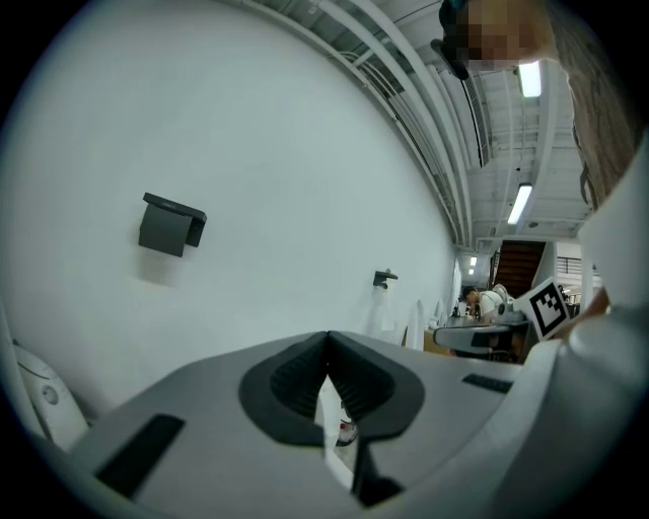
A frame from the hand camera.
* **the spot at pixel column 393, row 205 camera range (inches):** 43.5
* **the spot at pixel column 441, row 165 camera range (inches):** 56.0
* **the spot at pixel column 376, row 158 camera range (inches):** 37.4
